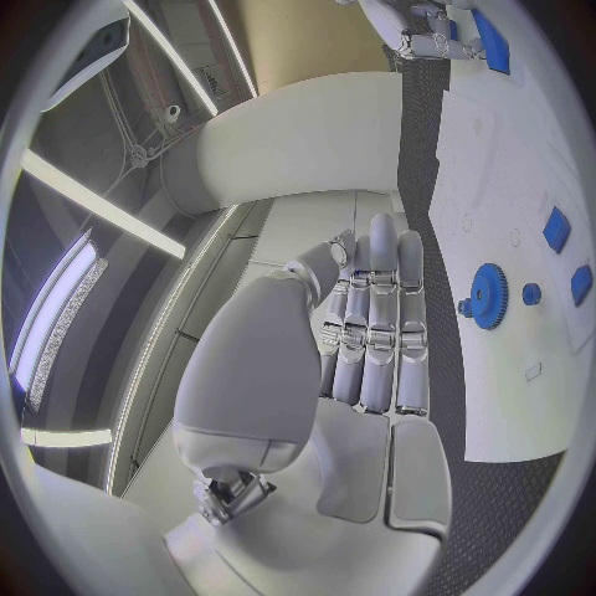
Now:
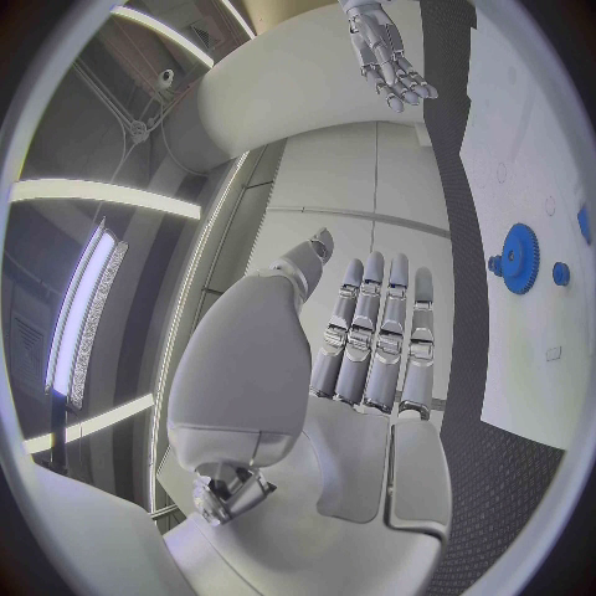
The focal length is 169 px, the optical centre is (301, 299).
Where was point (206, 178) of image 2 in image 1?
[195, 221]
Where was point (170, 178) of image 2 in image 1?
[160, 212]
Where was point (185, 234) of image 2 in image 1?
[166, 271]
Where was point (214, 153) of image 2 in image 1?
[206, 198]
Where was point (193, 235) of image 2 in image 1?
[174, 273]
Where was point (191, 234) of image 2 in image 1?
[173, 272]
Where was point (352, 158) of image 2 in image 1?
[332, 222]
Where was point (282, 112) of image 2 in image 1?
[273, 171]
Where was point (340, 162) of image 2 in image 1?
[322, 225]
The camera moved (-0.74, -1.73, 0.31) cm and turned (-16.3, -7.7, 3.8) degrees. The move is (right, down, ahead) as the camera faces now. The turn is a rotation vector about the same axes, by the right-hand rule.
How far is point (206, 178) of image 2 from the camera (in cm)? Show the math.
Same point in image 1: (195, 221)
Lens distortion: too large to triangulate
Depth ≈ 173.4 cm
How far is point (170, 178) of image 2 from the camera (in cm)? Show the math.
Same point in image 1: (160, 212)
Lens distortion: too large to triangulate
Depth ≈ 135.4 cm
